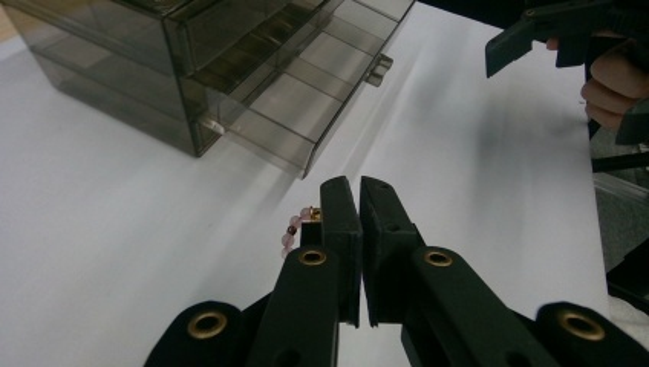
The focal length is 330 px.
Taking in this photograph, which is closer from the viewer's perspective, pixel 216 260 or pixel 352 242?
pixel 352 242

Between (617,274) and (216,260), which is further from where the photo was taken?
(617,274)

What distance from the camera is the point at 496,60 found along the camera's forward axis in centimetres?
23.7

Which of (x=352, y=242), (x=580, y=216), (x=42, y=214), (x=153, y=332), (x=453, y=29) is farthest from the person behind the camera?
(x=453, y=29)

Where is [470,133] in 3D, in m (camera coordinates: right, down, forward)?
(0.131, -0.045, 0.298)

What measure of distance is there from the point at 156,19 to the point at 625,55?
1.002 feet

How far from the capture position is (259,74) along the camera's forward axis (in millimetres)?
264

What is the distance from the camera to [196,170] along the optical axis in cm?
23.2

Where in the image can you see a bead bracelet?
(294, 228)

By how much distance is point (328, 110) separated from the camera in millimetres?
286

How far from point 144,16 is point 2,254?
0.152m

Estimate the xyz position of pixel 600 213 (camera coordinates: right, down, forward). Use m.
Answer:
(0.984, 0.106, 1.174)

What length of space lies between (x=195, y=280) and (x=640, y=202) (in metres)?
1.621

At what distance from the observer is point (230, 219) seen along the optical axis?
0.215 metres

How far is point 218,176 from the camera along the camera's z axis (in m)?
0.232

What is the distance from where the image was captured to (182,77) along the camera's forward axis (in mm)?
185

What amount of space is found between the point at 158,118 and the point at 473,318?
0.736ft

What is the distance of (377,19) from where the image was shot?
38.6 cm
